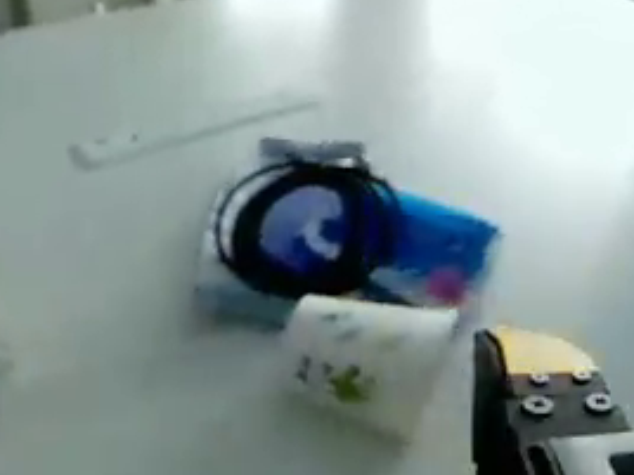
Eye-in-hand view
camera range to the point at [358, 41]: 78.7 centimetres.
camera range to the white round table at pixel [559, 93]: 66.1 centimetres.
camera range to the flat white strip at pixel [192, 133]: 49.9 centimetres.
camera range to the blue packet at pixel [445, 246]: 33.6 centimetres.
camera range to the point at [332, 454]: 24.9 centimetres.
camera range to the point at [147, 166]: 44.5 centimetres.
